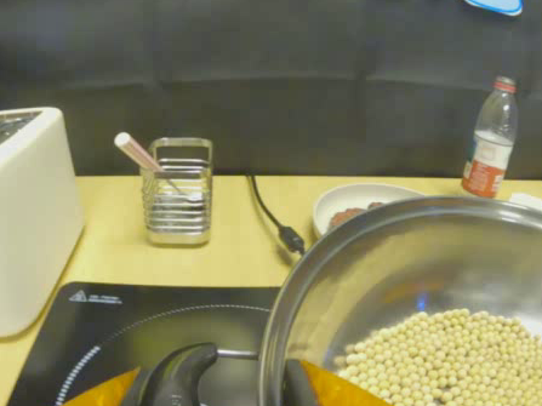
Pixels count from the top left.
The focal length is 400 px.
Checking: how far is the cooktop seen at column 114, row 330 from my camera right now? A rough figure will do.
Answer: 25 cm
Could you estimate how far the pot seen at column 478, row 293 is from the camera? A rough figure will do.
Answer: 24 cm
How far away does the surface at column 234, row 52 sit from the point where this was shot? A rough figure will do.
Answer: 52 cm
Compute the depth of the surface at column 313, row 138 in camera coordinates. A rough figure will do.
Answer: 61 cm
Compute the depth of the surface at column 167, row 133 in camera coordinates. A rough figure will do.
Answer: 56 cm
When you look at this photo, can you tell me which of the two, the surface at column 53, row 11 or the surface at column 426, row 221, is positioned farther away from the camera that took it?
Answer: The surface at column 53, row 11
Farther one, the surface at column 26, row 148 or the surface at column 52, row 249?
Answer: The surface at column 52, row 249
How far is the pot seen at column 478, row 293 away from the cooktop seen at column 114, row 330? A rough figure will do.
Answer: 26 cm
